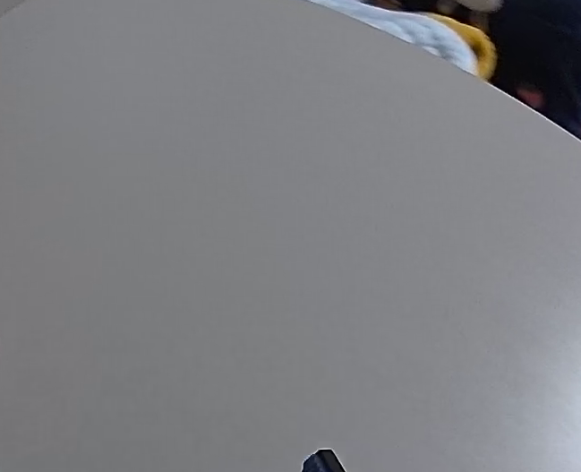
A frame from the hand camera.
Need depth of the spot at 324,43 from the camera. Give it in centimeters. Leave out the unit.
27.8

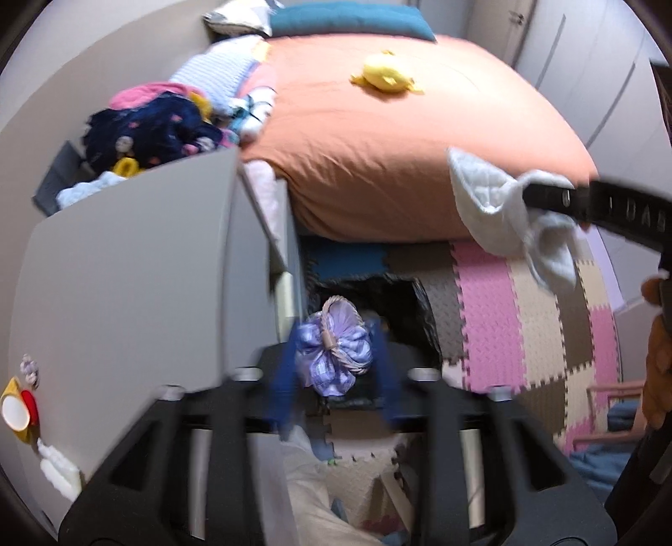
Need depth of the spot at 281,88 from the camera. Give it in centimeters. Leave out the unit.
76.9

